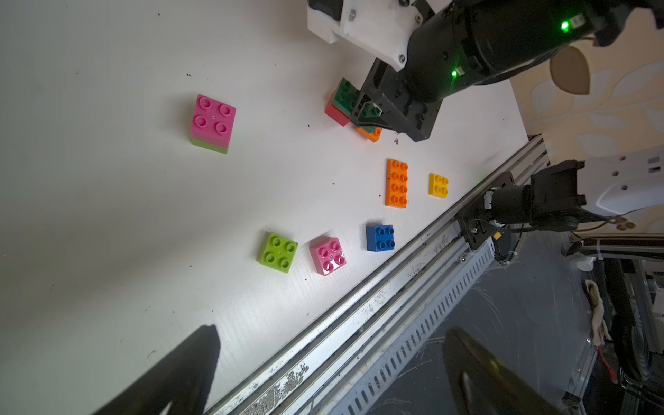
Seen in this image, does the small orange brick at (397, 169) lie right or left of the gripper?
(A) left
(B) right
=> B
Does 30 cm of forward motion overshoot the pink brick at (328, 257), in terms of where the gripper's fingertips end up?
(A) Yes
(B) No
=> A
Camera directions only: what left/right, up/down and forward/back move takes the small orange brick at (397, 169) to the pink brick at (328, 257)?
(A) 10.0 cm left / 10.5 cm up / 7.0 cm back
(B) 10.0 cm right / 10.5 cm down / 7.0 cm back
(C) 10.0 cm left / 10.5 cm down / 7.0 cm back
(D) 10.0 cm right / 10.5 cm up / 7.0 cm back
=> C
